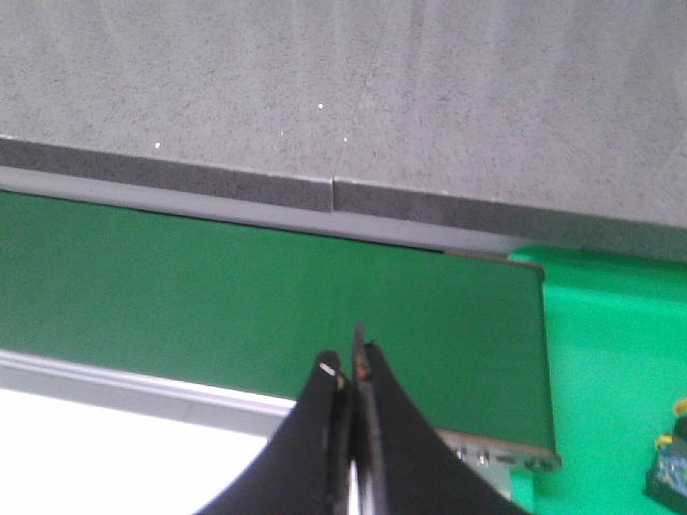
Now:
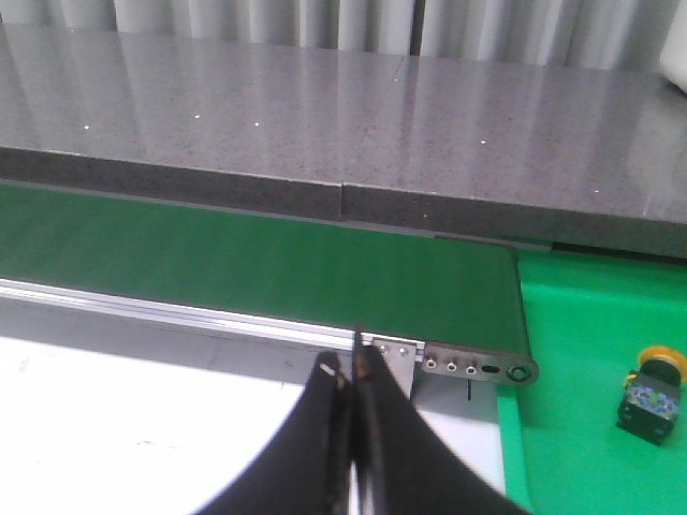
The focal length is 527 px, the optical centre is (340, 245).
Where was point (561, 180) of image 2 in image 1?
[603, 164]
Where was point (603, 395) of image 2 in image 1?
[629, 451]
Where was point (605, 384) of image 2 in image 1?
[633, 435]
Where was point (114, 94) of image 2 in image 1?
[55, 25]
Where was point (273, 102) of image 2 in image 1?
[250, 31]
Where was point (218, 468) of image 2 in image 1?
out of view
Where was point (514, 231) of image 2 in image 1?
[541, 235]
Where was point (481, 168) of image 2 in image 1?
[504, 146]
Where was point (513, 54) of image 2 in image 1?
out of view
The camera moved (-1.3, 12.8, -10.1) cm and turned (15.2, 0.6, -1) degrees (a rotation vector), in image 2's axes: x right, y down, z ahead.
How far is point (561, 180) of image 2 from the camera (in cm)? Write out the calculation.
Same point in image 1: (603, 164)
Lens distortion: small
With the camera's turn undone = (603, 164) rotated by (-15.2, -0.6, 1) degrees = (595, 309)
Disparity in y = 309 - 180 = 129 px
Pixels from centre = 309 - 245 = 64 px
Depth = (focal length * move down - pixels from centre * move ahead) / disparity = (527 * 12.8 - 64 * (-10.1)) / 129 = (6745.6 - (-646.4)) / 129 = 7392 / 129 = 57.3 cm
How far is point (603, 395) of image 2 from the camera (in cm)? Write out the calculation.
Same point in image 1: (629, 451)
Lens distortion: small
With the camera's turn undone = (629, 451) rotated by (-15.2, -0.6, 1) degrees = (662, 640)
Disparity in y = 640 - 395 = 245 px
Pixels from centre = 640 - 245 = 395 px
Depth = (focal length * move down - pixels from centre * move ahead) / disparity = (527 * 12.8 - 395 * (-10.1)) / 245 = (6745.6 - (-3989.5)) / 245 = 10735.1 / 245 = 43.8 cm
